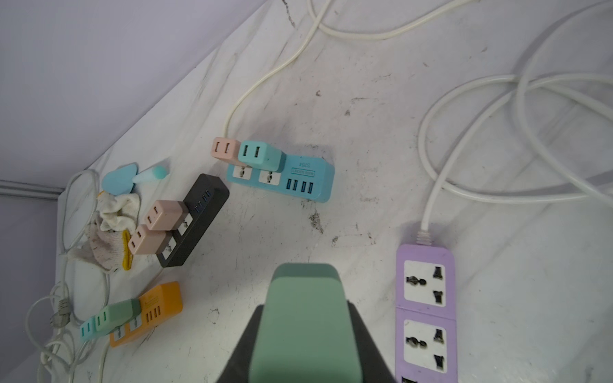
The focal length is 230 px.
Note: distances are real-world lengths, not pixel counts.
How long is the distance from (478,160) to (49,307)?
0.958m

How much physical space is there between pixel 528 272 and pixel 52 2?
696 mm

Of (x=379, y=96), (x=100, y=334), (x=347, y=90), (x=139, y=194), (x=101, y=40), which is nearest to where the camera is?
(x=379, y=96)

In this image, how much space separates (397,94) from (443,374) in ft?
0.888

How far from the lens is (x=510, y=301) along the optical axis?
0.214 meters

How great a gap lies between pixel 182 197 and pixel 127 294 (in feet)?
0.740

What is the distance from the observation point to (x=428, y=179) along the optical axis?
257mm

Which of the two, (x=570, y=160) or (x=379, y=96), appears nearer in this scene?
(x=570, y=160)

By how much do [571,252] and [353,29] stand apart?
0.330m

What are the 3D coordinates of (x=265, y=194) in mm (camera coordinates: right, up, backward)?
(-62, -3, -349)

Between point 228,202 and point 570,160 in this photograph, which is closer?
point 570,160

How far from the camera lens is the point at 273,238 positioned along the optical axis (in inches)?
13.05

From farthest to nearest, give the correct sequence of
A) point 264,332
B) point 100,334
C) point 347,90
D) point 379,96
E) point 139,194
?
point 139,194, point 100,334, point 347,90, point 379,96, point 264,332

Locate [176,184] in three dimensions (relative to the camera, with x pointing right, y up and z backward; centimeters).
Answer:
(-25.2, 1.3, -44.3)

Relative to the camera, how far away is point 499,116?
0.236 metres

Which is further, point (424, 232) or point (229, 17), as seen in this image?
point (229, 17)

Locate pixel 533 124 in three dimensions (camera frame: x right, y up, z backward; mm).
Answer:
(217, 61, -223)

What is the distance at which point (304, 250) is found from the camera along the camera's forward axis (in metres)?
0.308

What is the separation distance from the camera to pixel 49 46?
38.8cm

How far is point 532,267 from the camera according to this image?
21.1 centimetres

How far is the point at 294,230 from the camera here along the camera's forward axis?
12.55 inches

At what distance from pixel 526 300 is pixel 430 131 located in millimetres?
171

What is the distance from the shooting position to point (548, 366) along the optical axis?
0.199m
